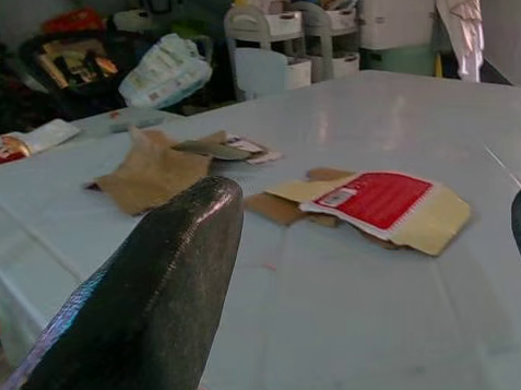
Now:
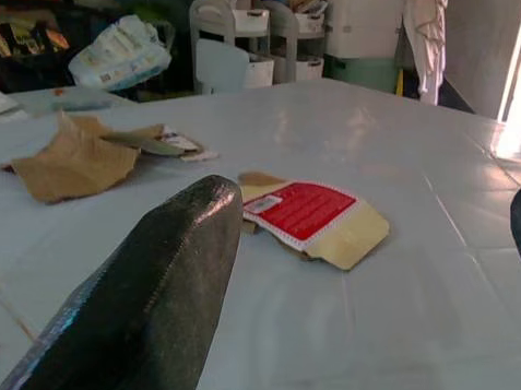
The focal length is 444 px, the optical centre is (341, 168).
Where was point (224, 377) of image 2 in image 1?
[336, 368]
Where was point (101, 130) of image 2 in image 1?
[169, 142]
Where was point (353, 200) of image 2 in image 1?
[429, 185]
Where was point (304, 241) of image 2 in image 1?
[387, 230]
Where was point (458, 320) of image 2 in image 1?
out of view
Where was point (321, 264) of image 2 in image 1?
[408, 251]
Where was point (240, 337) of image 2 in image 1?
[344, 328]
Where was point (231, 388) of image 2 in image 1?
[345, 379]
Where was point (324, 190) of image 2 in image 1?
[397, 178]
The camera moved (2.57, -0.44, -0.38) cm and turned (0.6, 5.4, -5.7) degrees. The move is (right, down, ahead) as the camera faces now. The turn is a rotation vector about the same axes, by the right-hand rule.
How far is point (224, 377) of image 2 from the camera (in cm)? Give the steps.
Same point in image 1: (336, 368)
Lens distortion: small
Corrected for the turn = (336, 368) rotated by (-0.6, -5.4, 5.7) degrees = (274, 372)
Shift in x = 274 - 224 = 50 px
Pixels from centre = 274 - 341 = -67 px
Depth = (focal length * move right - pixels from centre * move ahead) / shift = (444 * 2.57 - (-67) * (-0.38)) / 50 = (1141.08 - 25.46) / 50 = 1115.62 / 50 = 22.3 cm
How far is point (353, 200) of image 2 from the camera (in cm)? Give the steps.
Same point in image 1: (429, 185)
Lens distortion: small
Corrected for the turn = (429, 185) rotated by (-0.6, -5.4, 5.7) degrees = (384, 196)
Shift in x = 384 - 353 = 31 px
Pixels from centre = 384 - 341 = 43 px
Depth = (focal length * move right - pixels from centre * move ahead) / shift = (444 * 2.57 - 43 * (-0.38)) / 31 = (1141.08 - (-16.34)) / 31 = 1157.42 / 31 = 37.3 cm
